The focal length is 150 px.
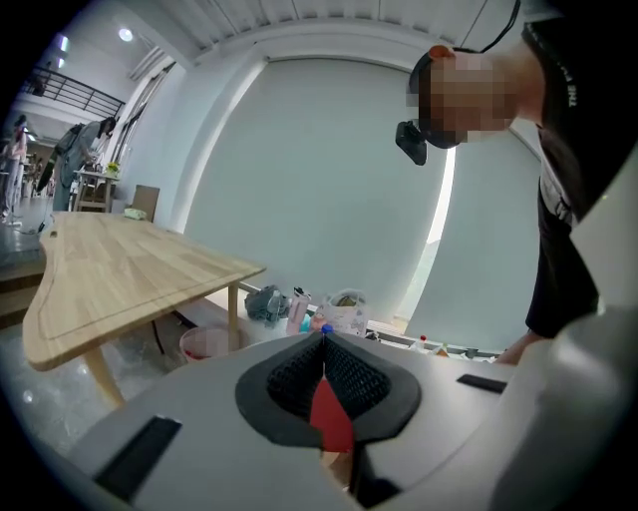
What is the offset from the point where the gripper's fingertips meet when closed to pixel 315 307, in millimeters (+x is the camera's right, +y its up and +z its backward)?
(-51, -289, -855)

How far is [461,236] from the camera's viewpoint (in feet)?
2.516

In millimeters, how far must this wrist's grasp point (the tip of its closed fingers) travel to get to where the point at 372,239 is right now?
832

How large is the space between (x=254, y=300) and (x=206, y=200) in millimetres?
865

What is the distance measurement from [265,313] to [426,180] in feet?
4.186

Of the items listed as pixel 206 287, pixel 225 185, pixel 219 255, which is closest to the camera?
pixel 206 287

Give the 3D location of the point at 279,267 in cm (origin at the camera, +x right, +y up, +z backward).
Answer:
(-27.6, -7.7, -95.7)

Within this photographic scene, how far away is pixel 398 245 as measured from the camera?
859mm

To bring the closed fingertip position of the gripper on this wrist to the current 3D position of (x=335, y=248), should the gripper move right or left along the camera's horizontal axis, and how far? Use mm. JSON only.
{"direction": "right", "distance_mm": 73}

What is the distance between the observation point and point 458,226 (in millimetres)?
764

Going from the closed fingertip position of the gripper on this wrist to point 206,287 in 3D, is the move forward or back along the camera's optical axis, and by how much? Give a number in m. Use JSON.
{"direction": "forward", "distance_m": 0.242}

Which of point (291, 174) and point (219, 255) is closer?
point (219, 255)

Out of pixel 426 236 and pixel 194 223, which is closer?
pixel 426 236

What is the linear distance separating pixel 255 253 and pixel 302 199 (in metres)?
0.468

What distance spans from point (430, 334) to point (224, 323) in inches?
54.21

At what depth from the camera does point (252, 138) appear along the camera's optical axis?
2.878 ft

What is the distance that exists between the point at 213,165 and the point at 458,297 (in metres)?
2.041

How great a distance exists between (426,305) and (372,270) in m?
0.432

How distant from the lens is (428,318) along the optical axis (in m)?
0.840

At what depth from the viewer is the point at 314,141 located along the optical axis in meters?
0.837

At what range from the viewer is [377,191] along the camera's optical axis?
0.833 m

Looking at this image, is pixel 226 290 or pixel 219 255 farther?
pixel 226 290

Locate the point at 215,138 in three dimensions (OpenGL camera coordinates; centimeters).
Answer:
(-85.4, 95.0, -87.6)

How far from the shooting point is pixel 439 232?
0.801 m

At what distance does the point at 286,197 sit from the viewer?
898 millimetres

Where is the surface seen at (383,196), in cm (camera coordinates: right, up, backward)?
(36.6, 36.0, -83.2)

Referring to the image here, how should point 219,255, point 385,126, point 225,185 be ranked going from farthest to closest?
point 225,185 > point 385,126 > point 219,255
